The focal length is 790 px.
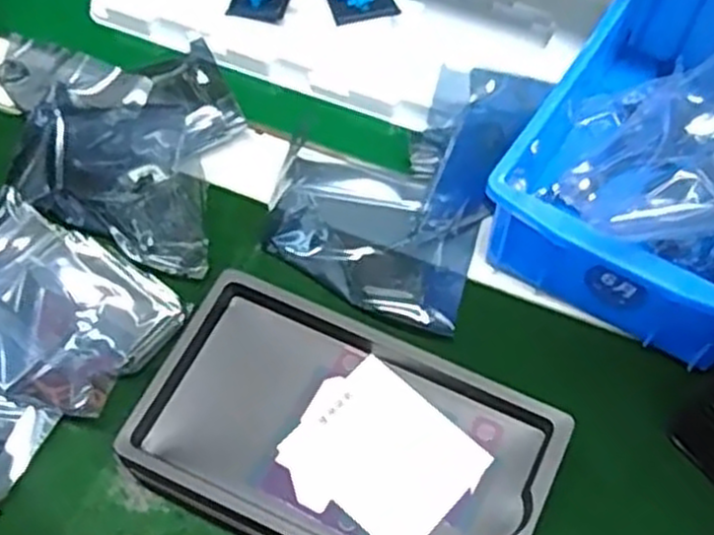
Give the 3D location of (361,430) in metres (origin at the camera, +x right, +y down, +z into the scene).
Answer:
(0.002, 0.067, 0.315)

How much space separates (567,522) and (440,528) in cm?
7.2

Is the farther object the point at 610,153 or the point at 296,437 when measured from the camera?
the point at 610,153

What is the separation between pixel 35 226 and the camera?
1.261 feet

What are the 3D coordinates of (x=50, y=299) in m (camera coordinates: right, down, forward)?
(-0.140, 0.016, 0.367)

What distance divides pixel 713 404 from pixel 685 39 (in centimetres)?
21.5

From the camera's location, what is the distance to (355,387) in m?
0.323

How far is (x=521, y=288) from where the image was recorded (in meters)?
0.391

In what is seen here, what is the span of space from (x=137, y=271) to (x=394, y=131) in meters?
0.170

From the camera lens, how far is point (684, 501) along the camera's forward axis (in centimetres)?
33.1

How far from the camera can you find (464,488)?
30.2 cm

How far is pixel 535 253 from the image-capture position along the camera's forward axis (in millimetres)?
370

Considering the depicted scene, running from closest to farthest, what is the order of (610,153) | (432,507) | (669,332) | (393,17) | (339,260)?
(432,507), (669,332), (339,260), (610,153), (393,17)

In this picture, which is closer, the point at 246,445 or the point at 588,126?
the point at 246,445

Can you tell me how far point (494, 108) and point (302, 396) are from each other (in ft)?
0.577

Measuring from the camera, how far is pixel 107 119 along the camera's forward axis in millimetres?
416

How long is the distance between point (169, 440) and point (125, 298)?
3.50 inches

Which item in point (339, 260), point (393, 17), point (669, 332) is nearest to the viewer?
point (669, 332)

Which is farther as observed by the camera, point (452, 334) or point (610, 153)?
point (610, 153)

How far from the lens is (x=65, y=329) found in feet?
1.190

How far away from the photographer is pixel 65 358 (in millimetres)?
357

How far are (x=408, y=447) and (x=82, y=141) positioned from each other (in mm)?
233

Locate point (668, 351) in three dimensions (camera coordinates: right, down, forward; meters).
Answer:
(0.147, 0.040, 0.364)
